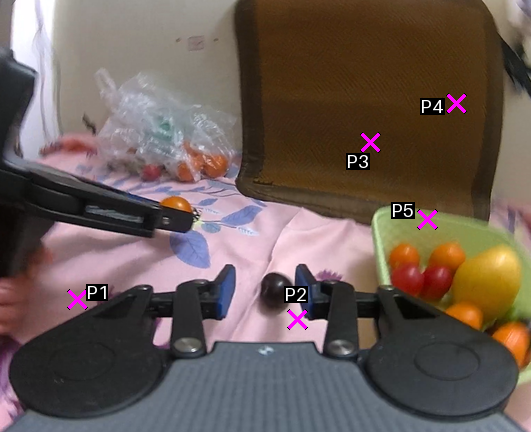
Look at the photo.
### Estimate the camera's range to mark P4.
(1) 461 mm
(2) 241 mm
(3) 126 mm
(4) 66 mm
(2)

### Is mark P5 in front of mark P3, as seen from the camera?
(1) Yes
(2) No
(1)

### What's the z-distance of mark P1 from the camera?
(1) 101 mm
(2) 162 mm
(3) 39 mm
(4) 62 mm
(2)

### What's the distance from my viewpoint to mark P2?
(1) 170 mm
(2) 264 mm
(1)

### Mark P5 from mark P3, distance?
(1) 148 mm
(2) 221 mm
(1)

